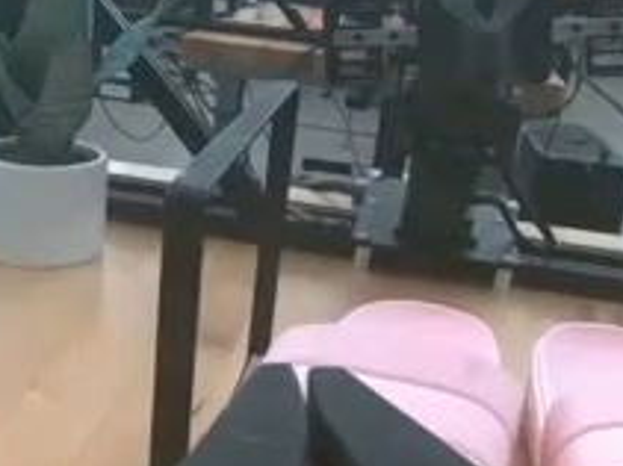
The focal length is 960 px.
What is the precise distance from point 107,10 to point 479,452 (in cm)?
53.6

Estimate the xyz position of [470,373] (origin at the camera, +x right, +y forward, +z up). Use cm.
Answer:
(5.2, 32.8, -4.7)

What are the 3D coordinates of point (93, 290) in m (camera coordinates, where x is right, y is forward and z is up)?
(-0.145, 0.622, -0.038)

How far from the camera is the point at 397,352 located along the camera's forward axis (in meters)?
0.333

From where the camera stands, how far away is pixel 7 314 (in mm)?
569

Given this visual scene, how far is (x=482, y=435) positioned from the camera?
0.304 metres

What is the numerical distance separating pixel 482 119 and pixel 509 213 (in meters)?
0.089

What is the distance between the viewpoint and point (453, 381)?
32.1cm

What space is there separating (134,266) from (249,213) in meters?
0.119

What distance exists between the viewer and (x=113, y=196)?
2.513ft

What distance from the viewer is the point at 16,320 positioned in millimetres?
562

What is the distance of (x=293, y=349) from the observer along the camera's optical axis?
33.4cm

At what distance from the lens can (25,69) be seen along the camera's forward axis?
0.608 meters

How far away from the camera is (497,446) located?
1.004ft

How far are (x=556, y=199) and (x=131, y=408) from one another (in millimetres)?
2236

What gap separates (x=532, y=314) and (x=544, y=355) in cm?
28.7

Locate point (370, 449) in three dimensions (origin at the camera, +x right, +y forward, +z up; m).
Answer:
(0.005, 0.085, -0.019)

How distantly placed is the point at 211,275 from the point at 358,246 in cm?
12.6
